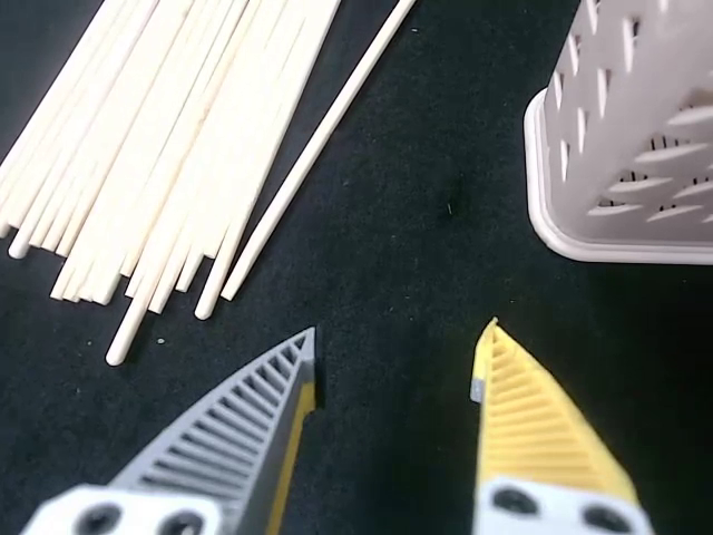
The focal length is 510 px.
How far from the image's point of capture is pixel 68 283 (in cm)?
18.8

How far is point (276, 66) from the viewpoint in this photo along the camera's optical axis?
0.697 feet

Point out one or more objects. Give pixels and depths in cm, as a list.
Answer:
- chopsticks (189, 145): 20.3 cm

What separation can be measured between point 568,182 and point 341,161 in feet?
0.269

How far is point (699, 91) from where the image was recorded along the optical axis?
0.103m

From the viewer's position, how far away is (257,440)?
93mm

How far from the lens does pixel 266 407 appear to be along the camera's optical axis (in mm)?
101

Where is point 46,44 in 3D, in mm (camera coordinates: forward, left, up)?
(230, 136, 99)

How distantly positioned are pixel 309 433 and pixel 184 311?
62 mm

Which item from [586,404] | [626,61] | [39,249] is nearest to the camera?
[626,61]

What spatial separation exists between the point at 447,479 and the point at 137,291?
0.123 metres

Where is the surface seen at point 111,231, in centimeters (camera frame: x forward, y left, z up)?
(19.3, 8.8, 1.1)

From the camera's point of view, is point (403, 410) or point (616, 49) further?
point (403, 410)

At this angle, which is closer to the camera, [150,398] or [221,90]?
[150,398]

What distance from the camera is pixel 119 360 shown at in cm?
17.5

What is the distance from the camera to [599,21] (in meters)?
0.129

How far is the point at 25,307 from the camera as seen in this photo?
0.615 ft

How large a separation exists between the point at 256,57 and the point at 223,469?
0.178 metres
